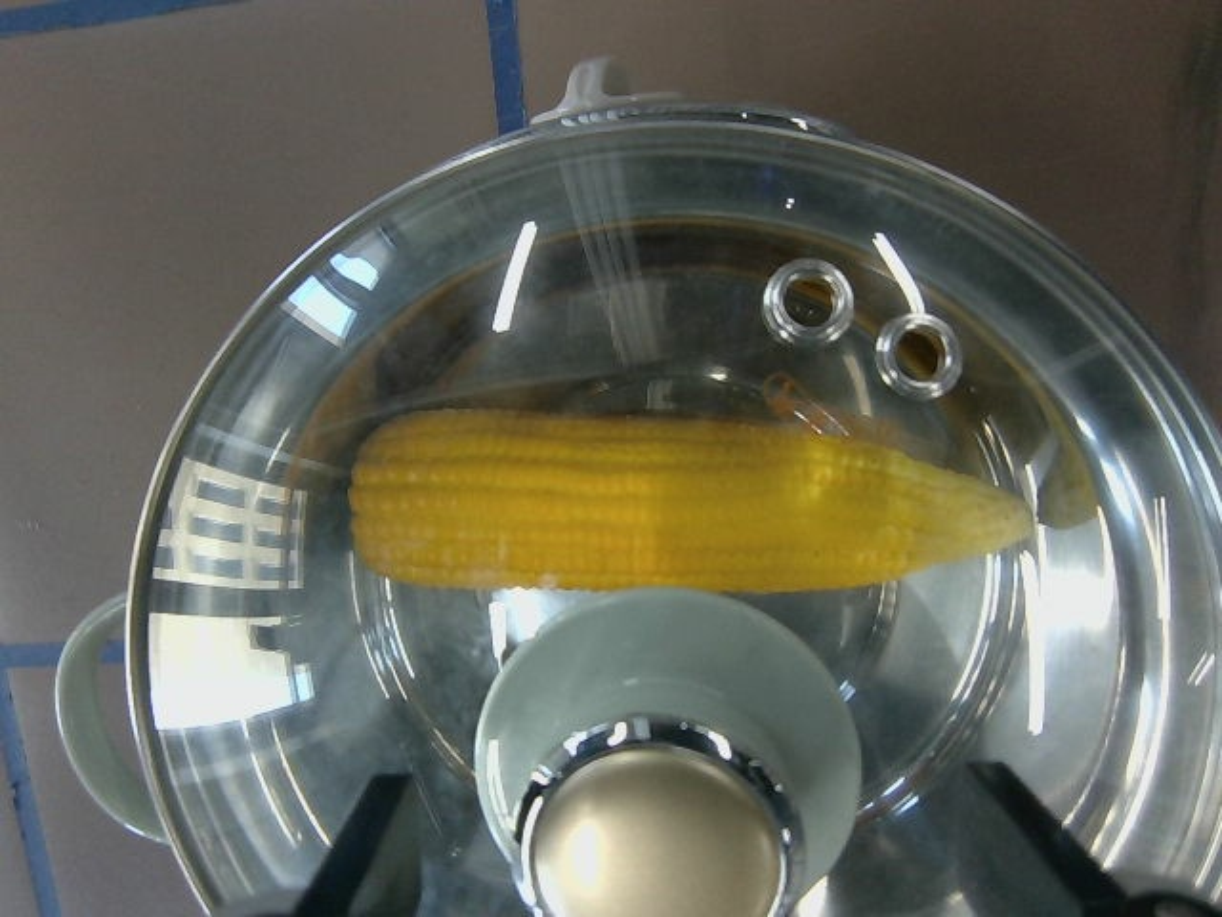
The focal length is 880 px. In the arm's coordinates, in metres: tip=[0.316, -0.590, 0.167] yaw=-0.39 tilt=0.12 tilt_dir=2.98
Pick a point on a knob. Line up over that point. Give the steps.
Knob: at (659, 841)
Going straight down, the gripper lands at: (682, 784)
Gap right in the image ≈ -0.002 m
Gap up in the image ≈ 0.008 m, after correcting for the viewing angle (in raw pixels, the point is below the landing spot)
Image right, in the arm's axes = (cos(yaw), sin(yaw)) = (cos(-0.39), sin(-0.39)) = (0.925, -0.380)
Image up, in the arm's axes = (-sin(yaw), cos(yaw)) = (0.380, 0.925)
Move = gap right × image right + gap up × image up = -0.002 × (0.925, -0.380) + 0.008 × (0.380, 0.925) = (0.001, 0.008) m
Target = tip + move = (0.316, -0.590) + (0.001, 0.008) = (0.317, -0.582) m
Distance to move = √(0.001² + 0.008²) = 0.008 m
Lined up already (within 0.02 m)? 0.008 < 0.02, so yes
